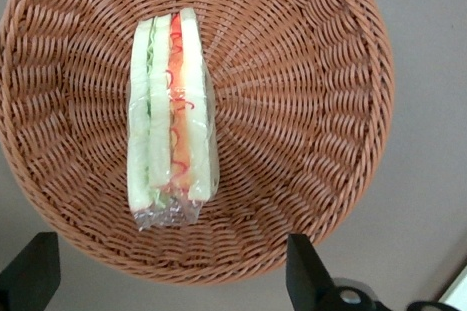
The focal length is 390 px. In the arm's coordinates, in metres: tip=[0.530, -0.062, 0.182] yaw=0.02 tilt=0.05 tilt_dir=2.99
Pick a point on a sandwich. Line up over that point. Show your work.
Sandwich: at (172, 120)
Going straight down, the gripper lands at: (187, 192)
Error right in the image ≈ -0.010 m
Error up in the image ≈ 0.037 m
Image right, in the arm's axes = (cos(yaw), sin(yaw)) = (cos(0.02), sin(0.02)) = (1.000, 0.020)
Image up, in the arm's axes = (-sin(yaw), cos(yaw)) = (-0.020, 1.000)
Move = error right × image right + error up × image up = -0.010 × (1.000, 0.020) + 0.037 × (-0.020, 1.000) = (-0.011, 0.037) m
Target = tip + move = (0.530, -0.062) + (-0.011, 0.037) = (0.519, -0.025) m
Distance to move = √((-0.011)² + 0.037²) = 0.039 m
Lined up before the move (within 0.02 m)? 0.039 ≥ 0.02, so no
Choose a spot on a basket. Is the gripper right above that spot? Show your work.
Basket: at (302, 100)
Going straight down, the gripper lands at: (187, 192)
Error right in the image ≈ 0.085 m
Error up in the image ≈ 0.038 m
Image right, in the arm's axes = (cos(yaw), sin(yaw)) = (cos(0.02), sin(0.02)) = (1.000, 0.020)
Image up, in the arm's axes = (-sin(yaw), cos(yaw)) = (-0.020, 1.000)
Move = error right × image right + error up × image up = 0.085 × (1.000, 0.020) + 0.038 × (-0.020, 1.000) = (0.084, 0.040) m
Target = tip + move = (0.530, -0.062) + (0.084, 0.040) = (0.614, -0.022) m
Distance to move = √(0.084² + 0.040²) = 0.093 m
Lined up (within 0.02 m)? 0.093 ≥ 0.02, so no
